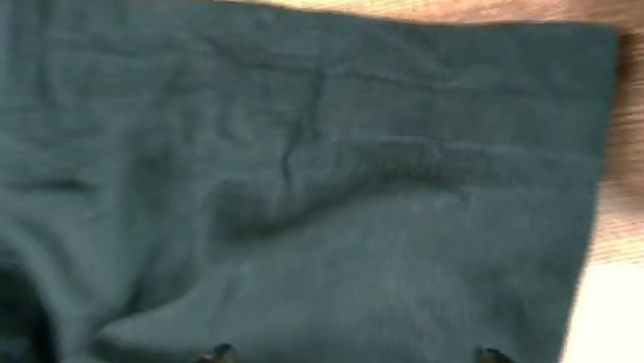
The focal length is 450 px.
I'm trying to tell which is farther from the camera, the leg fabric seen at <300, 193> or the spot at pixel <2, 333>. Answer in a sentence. Between the leg fabric seen at <300, 193> and the spot at pixel <2, 333>, the object deeper in the scene is the spot at pixel <2, 333>.
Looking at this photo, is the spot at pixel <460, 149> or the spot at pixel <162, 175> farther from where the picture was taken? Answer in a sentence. Looking at the spot at pixel <460, 149> and the spot at pixel <162, 175>, the one further back is the spot at pixel <162, 175>.
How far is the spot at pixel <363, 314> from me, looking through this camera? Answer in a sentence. As far as I can tell, the spot at pixel <363, 314> is 17.3cm from the camera.
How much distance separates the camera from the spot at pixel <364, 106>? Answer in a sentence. As far as I can tell, the spot at pixel <364, 106> is 17.5cm from the camera.
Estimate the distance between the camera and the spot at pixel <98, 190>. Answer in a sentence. Seen from the camera, the spot at pixel <98, 190> lies at a depth of 19.5cm.
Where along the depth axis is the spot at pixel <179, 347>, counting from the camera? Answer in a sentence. In this image, the depth of the spot at pixel <179, 347> is roughly 19.1cm.
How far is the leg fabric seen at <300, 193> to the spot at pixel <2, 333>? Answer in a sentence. Measured in 3D, the distance from the leg fabric seen at <300, 193> to the spot at pixel <2, 333> is 14.9cm.
